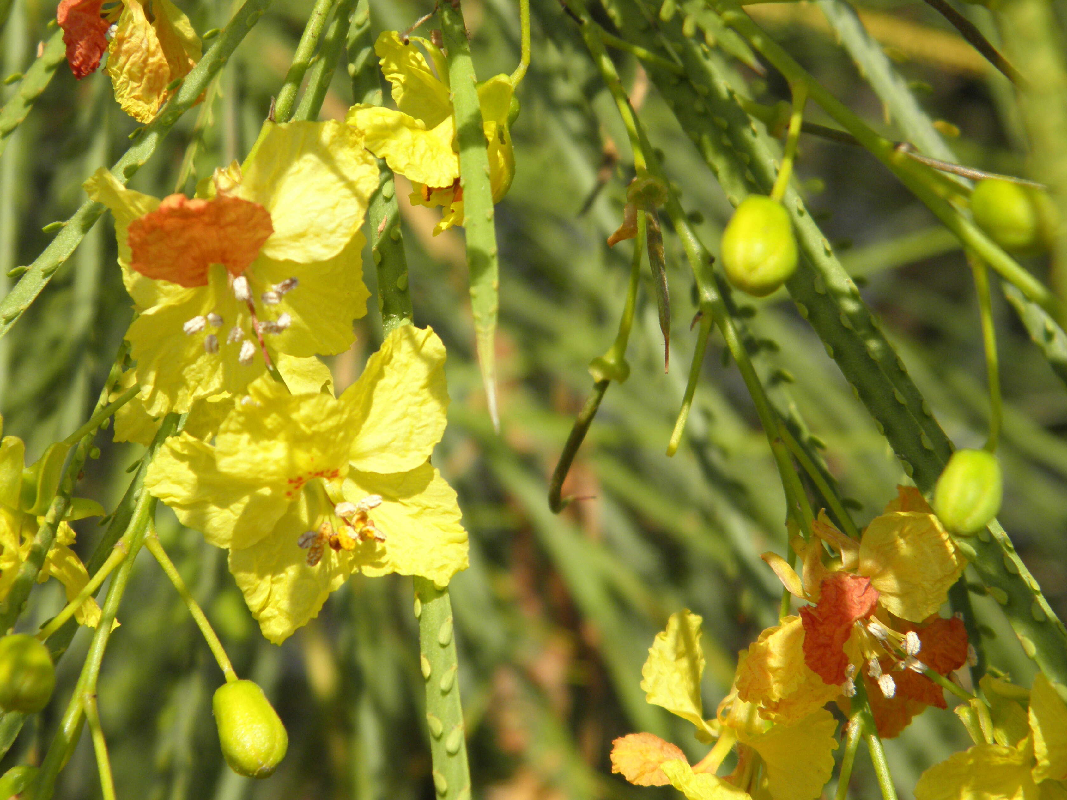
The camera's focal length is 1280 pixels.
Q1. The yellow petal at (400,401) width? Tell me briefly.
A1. The yellow petal at (400,401) measures 0.8 centimetres across.

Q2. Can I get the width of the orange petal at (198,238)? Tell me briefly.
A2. From the image, the width of the orange petal at (198,238) is estimated at 0.6 centimetres.

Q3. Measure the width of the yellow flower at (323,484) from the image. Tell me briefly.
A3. The real-world width of the yellow flower at (323,484) is close to 2.1 centimetres.

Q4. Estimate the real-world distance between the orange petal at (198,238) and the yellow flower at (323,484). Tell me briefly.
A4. The distance from the orange petal at (198,238) to the yellow flower at (323,484) is 2.3 centimetres.

